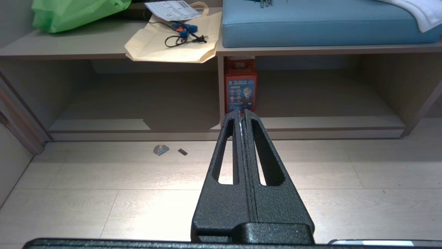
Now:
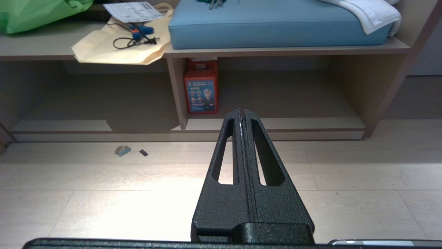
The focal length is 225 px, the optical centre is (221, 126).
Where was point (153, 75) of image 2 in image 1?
[183, 74]
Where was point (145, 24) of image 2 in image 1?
[186, 22]
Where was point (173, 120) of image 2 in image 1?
[212, 119]
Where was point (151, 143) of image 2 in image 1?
[189, 142]
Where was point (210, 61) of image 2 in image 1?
[248, 59]
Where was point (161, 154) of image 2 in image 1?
[201, 153]
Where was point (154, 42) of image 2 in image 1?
[204, 40]
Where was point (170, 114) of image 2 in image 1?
[209, 113]
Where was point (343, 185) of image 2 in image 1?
[389, 183]
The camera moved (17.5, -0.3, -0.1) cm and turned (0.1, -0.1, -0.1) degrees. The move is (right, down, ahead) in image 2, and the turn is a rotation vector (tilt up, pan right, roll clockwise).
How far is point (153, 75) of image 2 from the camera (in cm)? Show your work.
In image 1: (183, 74)
Lens distortion: small
Corrected for the turn = (183, 74) rotated by (-0.1, 0.1, 0.1) degrees = (184, 74)
Parallax in x = 184 - 153 = 31 px
Pixels from centre = 184 - 221 = -37 px
Depth = (focal length * move right - pixels from centre * move ahead) / parallax = (225 * 17.5 - (-37) * (-0.1)) / 31 = (3937.5 - 3.7) / 31 = 3933.8 / 31 = 126.9 cm
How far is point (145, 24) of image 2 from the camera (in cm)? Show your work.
In image 1: (186, 22)
Lens distortion: small
Corrected for the turn = (186, 22) rotated by (-0.1, 0.1, 0.1) degrees = (187, 22)
Parallax in x = 187 - 145 = 42 px
Pixels from centre = 187 - 221 = -34 px
Depth = (focal length * move right - pixels from centre * move ahead) / parallax = (225 * 17.5 - (-34) * (-0.1)) / 42 = (3937.5 - 3.4) / 42 = 3934.1 / 42 = 93.7 cm
